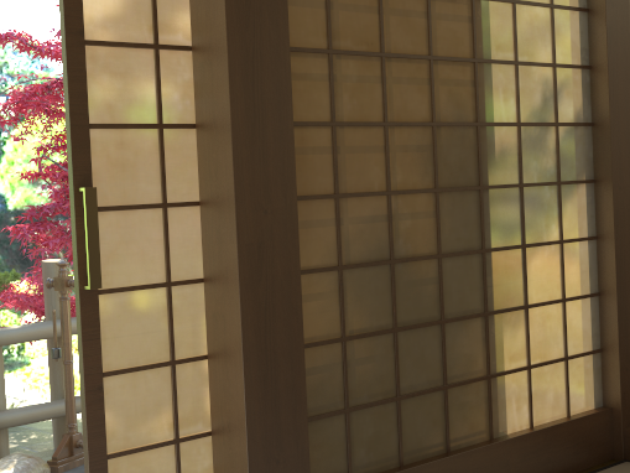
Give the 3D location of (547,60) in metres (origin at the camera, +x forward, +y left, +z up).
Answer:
(4.59, -0.98, 0.74)

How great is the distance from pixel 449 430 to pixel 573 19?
6.10ft

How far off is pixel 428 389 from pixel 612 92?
1607 millimetres

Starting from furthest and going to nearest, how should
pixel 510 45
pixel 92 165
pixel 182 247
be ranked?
pixel 510 45
pixel 182 247
pixel 92 165

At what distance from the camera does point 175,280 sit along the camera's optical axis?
138 inches

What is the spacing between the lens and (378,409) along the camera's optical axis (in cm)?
395

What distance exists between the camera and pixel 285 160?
3539 millimetres

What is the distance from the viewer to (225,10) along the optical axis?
3.38m

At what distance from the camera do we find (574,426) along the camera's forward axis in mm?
4644

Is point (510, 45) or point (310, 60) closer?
point (310, 60)

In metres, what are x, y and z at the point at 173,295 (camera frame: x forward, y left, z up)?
(3.51, 0.45, -0.19)

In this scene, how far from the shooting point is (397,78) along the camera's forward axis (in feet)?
13.1

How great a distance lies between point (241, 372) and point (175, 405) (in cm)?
25

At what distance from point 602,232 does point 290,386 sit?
1.90m

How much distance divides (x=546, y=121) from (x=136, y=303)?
2043mm

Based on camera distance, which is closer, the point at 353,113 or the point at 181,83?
the point at 181,83

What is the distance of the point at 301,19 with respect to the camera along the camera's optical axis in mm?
3702

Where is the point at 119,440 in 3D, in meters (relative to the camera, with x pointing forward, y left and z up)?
(3.38, 0.60, -0.62)

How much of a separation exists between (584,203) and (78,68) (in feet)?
7.98

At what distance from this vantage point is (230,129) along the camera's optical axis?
3398 millimetres

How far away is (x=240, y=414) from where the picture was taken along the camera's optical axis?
3.46 metres

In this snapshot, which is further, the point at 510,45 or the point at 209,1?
the point at 510,45

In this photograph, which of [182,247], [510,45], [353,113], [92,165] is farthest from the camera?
[510,45]
